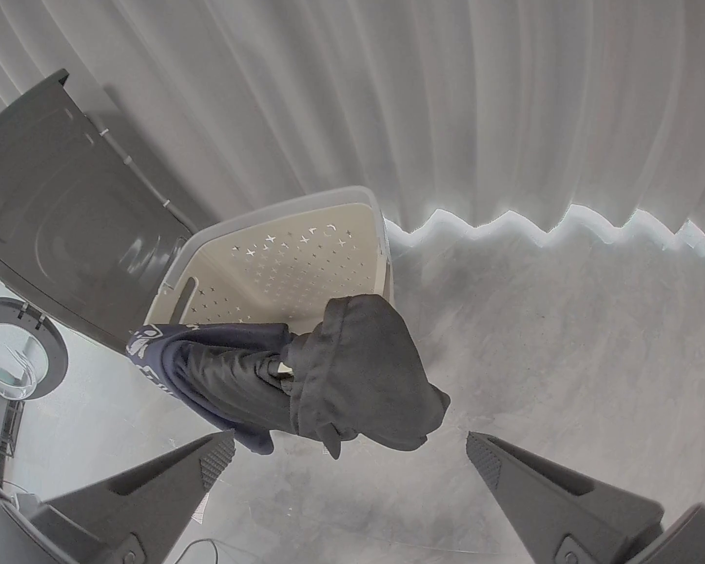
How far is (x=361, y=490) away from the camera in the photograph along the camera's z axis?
1.300ft

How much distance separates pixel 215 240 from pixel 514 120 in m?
0.654

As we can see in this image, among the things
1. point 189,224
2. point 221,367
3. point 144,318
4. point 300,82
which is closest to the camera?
point 221,367

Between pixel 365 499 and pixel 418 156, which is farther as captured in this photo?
pixel 418 156

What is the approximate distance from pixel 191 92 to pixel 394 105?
0.467m

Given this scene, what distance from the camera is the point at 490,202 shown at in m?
0.613

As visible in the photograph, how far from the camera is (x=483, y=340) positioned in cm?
51.4

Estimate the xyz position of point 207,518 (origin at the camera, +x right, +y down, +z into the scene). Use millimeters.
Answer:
(-361, 581, 407)

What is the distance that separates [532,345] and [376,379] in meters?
0.463

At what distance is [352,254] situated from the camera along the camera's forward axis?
0.455 metres

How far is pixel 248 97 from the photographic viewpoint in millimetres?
539

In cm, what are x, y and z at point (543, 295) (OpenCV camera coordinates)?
(46.2, 2.4, 52.6)

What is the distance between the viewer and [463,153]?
0.541 m

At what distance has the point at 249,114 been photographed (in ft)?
1.862

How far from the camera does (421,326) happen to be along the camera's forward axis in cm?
57.8

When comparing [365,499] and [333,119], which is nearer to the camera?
[365,499]

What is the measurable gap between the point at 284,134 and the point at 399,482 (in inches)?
33.92

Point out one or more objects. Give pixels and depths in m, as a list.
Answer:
- black garment [363,372]: 0.195 m
